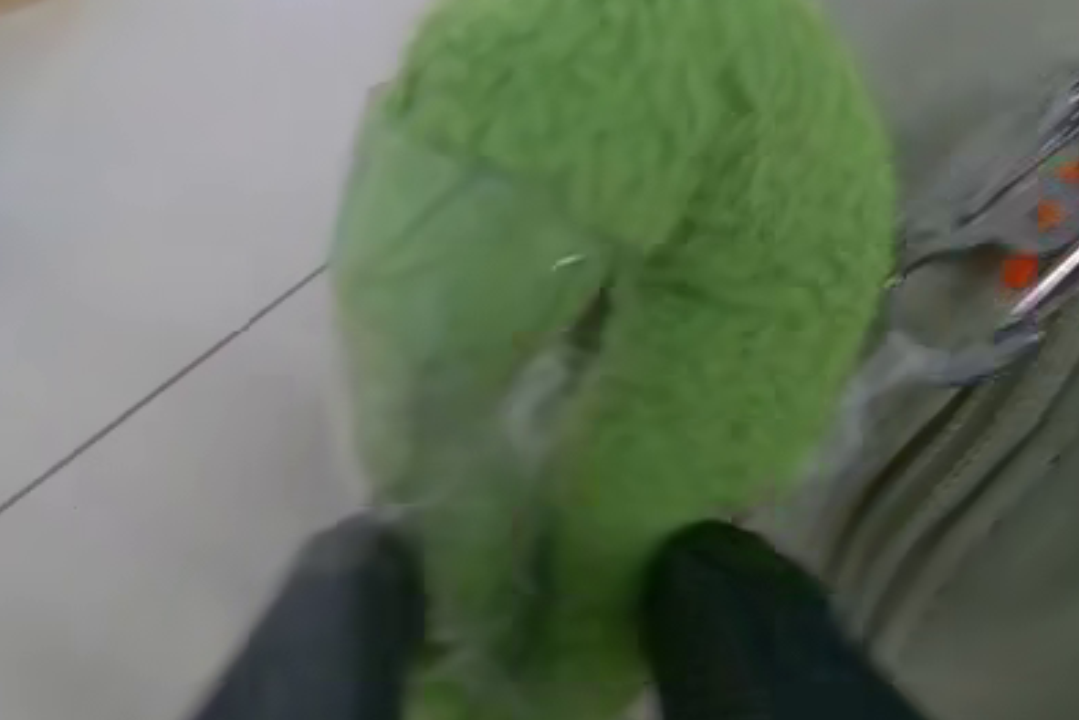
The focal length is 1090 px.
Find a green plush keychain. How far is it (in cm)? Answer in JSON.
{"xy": [617, 242], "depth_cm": 7.9}
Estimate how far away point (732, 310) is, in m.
0.083
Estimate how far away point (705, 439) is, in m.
0.086
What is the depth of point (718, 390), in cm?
8.5
